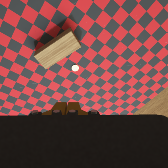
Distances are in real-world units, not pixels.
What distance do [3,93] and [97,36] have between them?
29.3 cm

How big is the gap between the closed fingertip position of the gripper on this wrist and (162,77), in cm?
38.9

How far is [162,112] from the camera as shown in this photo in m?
2.029

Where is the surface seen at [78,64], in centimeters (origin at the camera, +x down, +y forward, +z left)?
(-4.9, 36.6, 1.5)

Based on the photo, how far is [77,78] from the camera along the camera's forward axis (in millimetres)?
391

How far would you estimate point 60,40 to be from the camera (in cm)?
29.4

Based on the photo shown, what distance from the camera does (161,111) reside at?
2.013m

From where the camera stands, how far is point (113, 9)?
300mm

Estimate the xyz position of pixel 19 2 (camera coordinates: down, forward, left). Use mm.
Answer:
(-157, 270, 125)

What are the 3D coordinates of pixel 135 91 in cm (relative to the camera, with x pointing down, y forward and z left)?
(2.3, 44.7, -15.8)

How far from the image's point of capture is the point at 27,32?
0.994 ft

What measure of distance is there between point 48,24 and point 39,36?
0.115 feet

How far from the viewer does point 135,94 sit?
45.5cm

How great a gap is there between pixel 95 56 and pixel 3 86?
0.851 ft

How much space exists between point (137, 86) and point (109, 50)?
0.513 feet

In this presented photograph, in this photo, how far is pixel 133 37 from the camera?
0.343 m

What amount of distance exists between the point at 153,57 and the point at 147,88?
10.7 centimetres

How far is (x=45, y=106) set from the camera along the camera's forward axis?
0.437 meters

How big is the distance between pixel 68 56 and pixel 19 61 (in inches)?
4.70
